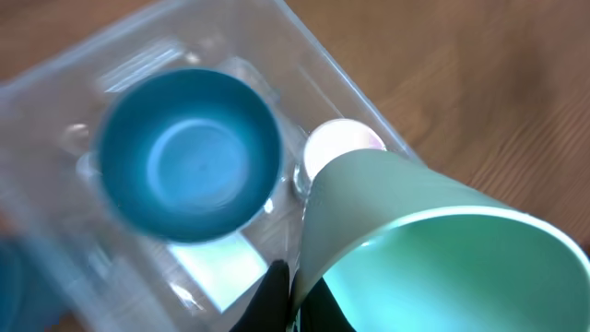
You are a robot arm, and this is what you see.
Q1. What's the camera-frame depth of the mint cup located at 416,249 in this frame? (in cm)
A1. 13.3 centimeters

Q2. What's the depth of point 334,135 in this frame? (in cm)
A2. 25.1 centimeters

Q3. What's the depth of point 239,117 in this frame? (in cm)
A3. 33.5 centimeters

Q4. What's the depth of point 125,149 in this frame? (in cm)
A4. 29.4 centimeters

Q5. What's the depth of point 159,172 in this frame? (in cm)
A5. 32.6 centimeters

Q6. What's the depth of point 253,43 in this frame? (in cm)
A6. 34.6 centimeters

